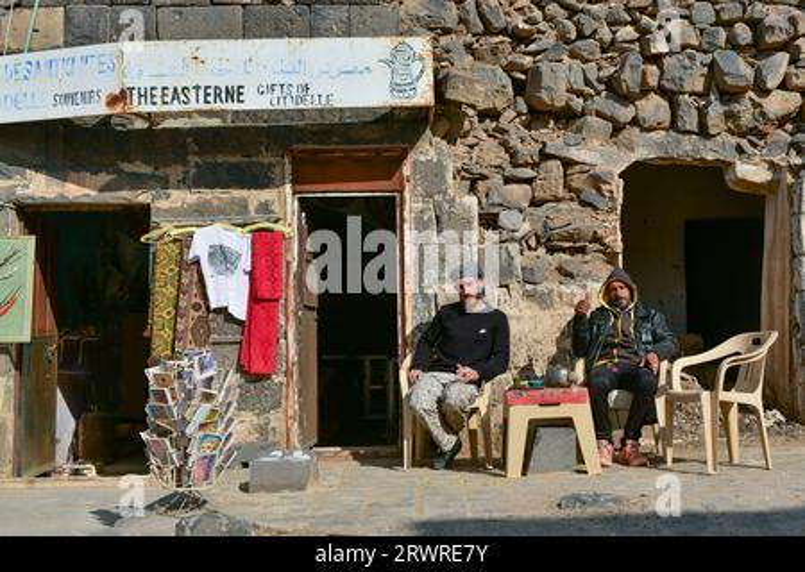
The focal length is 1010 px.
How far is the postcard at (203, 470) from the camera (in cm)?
547.3
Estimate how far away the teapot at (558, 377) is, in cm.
670.7
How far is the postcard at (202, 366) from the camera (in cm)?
559.4
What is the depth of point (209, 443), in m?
5.49
